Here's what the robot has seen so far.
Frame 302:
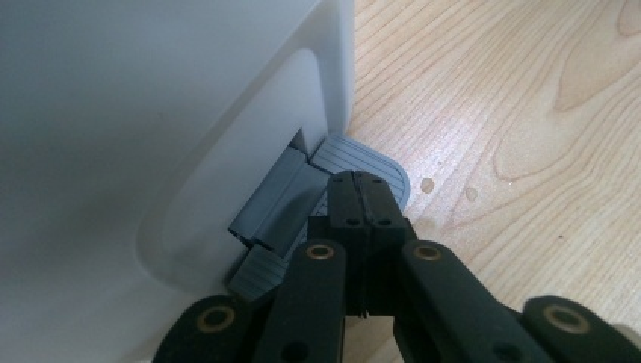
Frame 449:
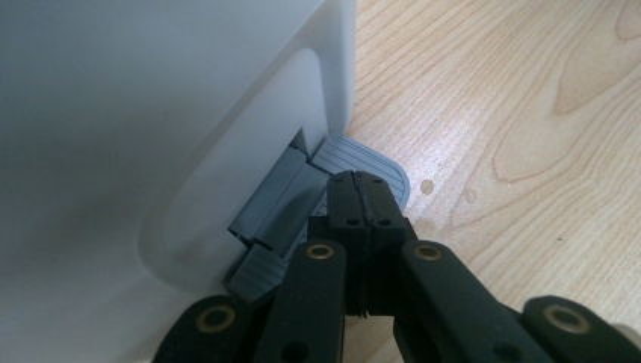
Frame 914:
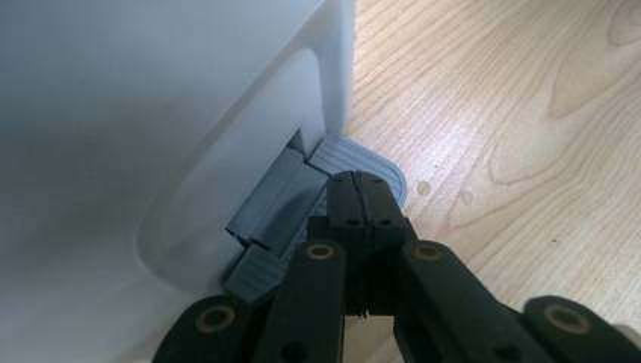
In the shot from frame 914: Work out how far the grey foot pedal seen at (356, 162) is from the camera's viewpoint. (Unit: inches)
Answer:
4.1 in
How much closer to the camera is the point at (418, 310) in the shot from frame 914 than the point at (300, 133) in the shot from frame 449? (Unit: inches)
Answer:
1.8 in
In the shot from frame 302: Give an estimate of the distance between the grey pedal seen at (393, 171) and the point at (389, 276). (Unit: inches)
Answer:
2.0 in
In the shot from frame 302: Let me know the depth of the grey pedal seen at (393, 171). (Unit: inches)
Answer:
4.7 in
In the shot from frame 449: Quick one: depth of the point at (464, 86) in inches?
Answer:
5.8 in
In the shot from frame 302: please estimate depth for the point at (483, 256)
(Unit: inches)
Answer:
4.5 in
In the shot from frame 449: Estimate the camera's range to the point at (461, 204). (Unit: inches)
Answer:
4.8 in
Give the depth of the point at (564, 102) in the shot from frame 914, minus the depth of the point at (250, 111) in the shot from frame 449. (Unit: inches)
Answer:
2.6 in
